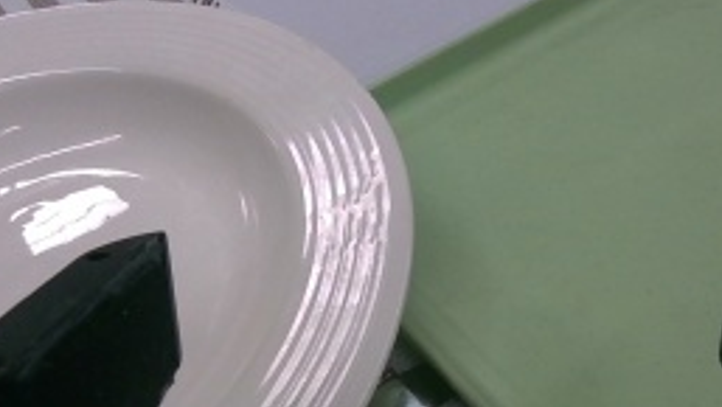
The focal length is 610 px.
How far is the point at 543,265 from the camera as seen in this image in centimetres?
17.7

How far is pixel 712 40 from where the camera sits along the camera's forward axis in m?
0.245

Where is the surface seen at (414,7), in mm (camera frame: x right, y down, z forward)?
(25, -92, 286)

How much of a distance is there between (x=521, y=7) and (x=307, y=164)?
13.4 centimetres

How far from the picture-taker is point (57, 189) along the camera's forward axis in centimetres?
21.2

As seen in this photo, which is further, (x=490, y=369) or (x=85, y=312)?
(x=490, y=369)

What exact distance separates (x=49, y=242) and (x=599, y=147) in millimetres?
185

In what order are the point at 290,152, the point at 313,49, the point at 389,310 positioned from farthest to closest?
1. the point at 313,49
2. the point at 290,152
3. the point at 389,310

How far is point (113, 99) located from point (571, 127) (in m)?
0.161

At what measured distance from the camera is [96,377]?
2.87 inches

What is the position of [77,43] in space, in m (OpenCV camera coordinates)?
(-0.099, -0.056, 0.220)

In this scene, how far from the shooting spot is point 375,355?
0.434ft

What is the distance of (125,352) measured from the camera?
78 mm

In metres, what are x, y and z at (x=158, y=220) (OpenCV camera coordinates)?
(-0.063, 0.005, 0.196)

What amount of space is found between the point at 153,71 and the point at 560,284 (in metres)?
0.149

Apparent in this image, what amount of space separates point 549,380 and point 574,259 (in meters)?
0.041

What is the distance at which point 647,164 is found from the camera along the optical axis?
0.200 metres

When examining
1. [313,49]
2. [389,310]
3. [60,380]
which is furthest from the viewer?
[313,49]

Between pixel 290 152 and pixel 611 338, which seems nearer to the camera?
pixel 611 338

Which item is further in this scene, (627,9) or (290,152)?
(627,9)

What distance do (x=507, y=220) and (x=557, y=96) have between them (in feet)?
0.218

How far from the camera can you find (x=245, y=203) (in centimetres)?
18.7

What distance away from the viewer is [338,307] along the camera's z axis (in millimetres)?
145
